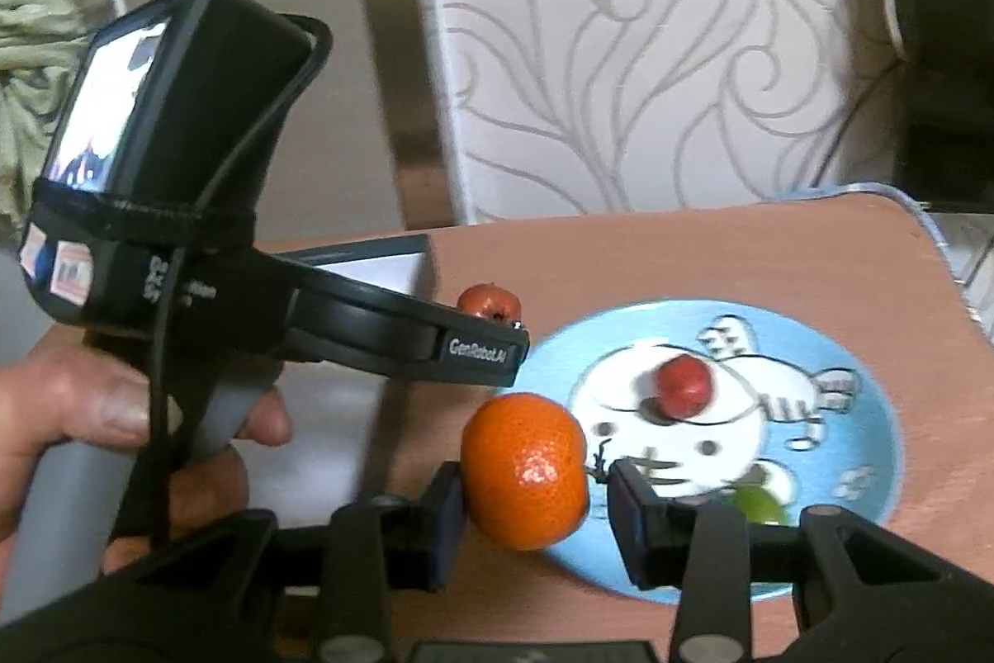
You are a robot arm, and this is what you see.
Prompt: Relative to the red fruit at [681, 378], is steering to the right a move away from or toward it? Format: JSON
Response: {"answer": "toward"}

Prompt: Would the NumPy slice img[:, img.shape[1] // 2:] include the part of the blue cartoon plate at [801, 423]? Format: JSON
Response: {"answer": "yes"}

Prompt: Moving sideways at a steady speed, the blue cartoon plate at [801, 423] would exit the picture slowest by heading which way, right or left? Format: JSON
Response: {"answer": "left"}

